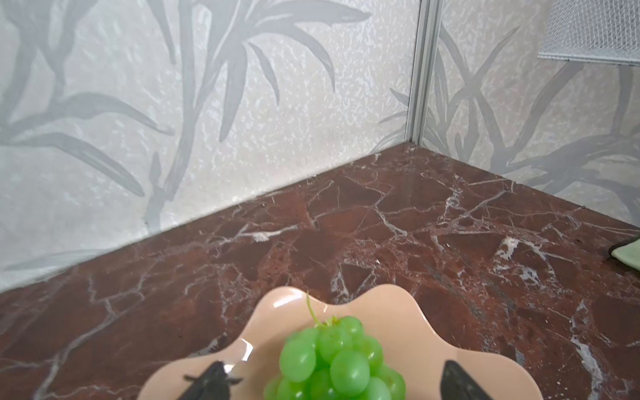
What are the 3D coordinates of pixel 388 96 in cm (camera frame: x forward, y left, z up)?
(66.1, -16.0, 22.2)

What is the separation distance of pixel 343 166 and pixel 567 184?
42.0 cm

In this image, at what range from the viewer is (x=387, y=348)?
222 mm

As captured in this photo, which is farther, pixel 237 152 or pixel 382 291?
pixel 237 152

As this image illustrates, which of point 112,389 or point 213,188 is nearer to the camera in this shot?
point 112,389

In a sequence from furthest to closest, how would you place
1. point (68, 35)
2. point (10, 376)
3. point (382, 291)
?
point (68, 35) > point (10, 376) > point (382, 291)

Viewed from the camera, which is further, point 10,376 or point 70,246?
point 70,246

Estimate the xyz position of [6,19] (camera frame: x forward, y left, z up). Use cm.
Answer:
(30.9, 31.2, 16.8)

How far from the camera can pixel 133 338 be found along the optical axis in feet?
0.931

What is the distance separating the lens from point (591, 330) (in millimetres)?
260

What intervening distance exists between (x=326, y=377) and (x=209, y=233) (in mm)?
327

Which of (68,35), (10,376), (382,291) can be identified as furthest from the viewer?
(68,35)

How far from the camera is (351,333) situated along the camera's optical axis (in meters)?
0.159

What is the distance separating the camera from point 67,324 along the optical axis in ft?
0.991

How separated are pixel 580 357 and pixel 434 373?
0.158 m

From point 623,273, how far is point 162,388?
1.580 ft

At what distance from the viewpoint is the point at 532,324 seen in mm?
270

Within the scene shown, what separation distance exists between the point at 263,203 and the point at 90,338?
264 millimetres

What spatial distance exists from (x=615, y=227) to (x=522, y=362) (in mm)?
304

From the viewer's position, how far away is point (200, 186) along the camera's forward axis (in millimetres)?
478

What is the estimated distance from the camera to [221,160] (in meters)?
0.485

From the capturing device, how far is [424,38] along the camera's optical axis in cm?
63.4

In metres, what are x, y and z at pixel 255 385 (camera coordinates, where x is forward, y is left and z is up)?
(0.208, 0.047, -0.129)
